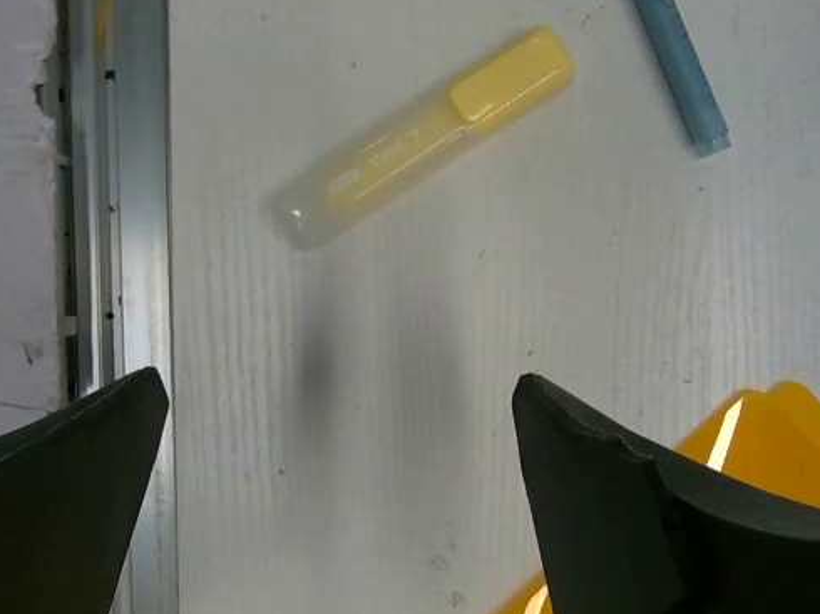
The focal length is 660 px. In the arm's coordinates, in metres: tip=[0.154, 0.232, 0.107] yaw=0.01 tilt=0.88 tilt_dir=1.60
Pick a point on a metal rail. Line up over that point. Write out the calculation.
Metal rail: pixel (116, 236)
Spot straight below the gripper: (355, 356)
Error right in the image ≈ -0.095 m
Error up in the image ≈ 0.045 m
Image right, in the arm's axes = (cos(yaw), sin(yaw)) = (cos(0.01), sin(0.01)) = (1.000, 0.010)
Image up, in the arm's axes = (-sin(yaw), cos(yaw)) = (-0.010, 1.000)
Move = error right × image right + error up × image up = -0.095 × (1.000, 0.010) + 0.045 × (-0.010, 1.000) = (-0.095, 0.044) m
New position = tip + move = (0.154, 0.232) + (-0.095, 0.044) = (0.059, 0.276) m
Length of the move = √((-0.095)² + 0.044²) = 0.105 m
Lined up already (within 0.02 m)? 0.105 ≥ 0.02, so no
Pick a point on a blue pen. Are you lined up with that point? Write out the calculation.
Blue pen: pixel (663, 17)
Spot straight below the gripper: (355, 356)
Error right in the image ≈ 0.108 m
Error up in the image ≈ 0.122 m
Image right, in the arm's axes = (cos(yaw), sin(yaw)) = (cos(0.01), sin(0.01)) = (1.000, 0.010)
Image up, in the arm's axes = (-sin(yaw), cos(yaw)) = (-0.010, 1.000)
Move = error right × image right + error up × image up = 0.108 × (1.000, 0.010) + 0.122 × (-0.010, 1.000) = (0.107, 0.123) m
New position = tip + move = (0.154, 0.232) + (0.107, 0.123) = (0.261, 0.355) m
Length of the move = √(0.107² + 0.123²) = 0.163 m
Lined up (within 0.02 m)? 0.163 ≥ 0.02, so no
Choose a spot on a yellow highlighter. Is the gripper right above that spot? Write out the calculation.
Yellow highlighter: pixel (424, 136)
Spot straight below the gripper: (355, 356)
Error right in the image ≈ 0.024 m
Error up in the image ≈ 0.079 m
Image right, in the arm's axes = (cos(yaw), sin(yaw)) = (cos(0.01), sin(0.01)) = (1.000, 0.010)
Image up, in the arm's axes = (-sin(yaw), cos(yaw)) = (-0.010, 1.000)
Move = error right × image right + error up × image up = 0.024 × (1.000, 0.010) + 0.079 × (-0.010, 1.000) = (0.023, 0.079) m
New position = tip + move = (0.154, 0.232) + (0.023, 0.079) = (0.177, 0.311) m
Length of the move = √(0.023² + 0.079²) = 0.082 m
Lined up (within 0.02 m)? 0.082 ≥ 0.02, so no
